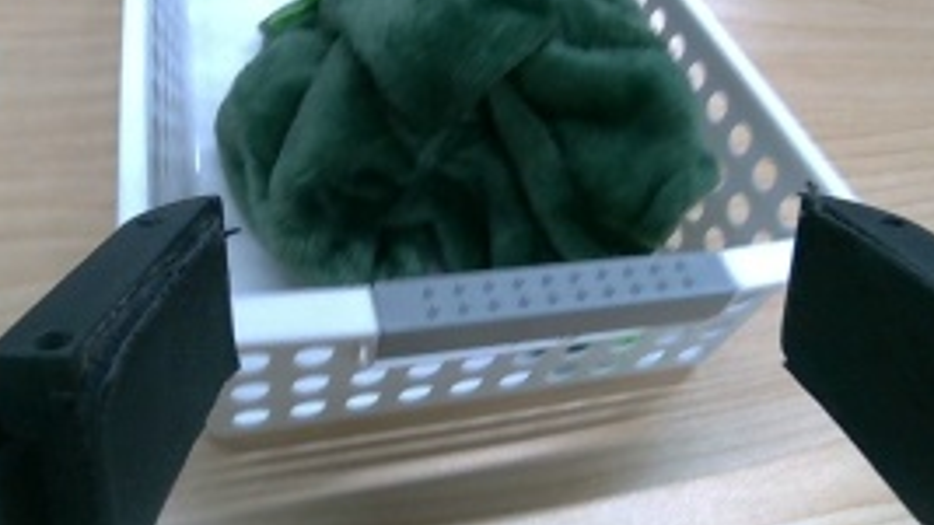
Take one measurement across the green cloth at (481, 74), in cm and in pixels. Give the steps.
True size ≈ 12.6 cm
Endpoints: (224, 102), (666, 55)
Size in pixels = √((666 - 224)² + (102 - 55)²) = 444 px
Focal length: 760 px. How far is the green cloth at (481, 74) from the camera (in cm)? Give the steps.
Depth = focal length × true size / size in pixels = 760 × 12.6 / 444 = 21.6 cm
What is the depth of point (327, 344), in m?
0.14
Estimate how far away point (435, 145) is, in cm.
21.1
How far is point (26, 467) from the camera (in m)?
0.06
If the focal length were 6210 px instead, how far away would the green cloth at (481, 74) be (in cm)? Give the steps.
Depth = focal length × true size / size in pixels = 6210 × 12.6 / 444 = 176.2 cm
